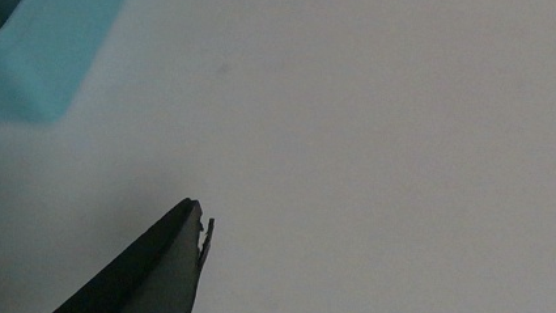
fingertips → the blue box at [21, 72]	14 in
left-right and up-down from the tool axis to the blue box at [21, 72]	9 in to the left, 4 in down
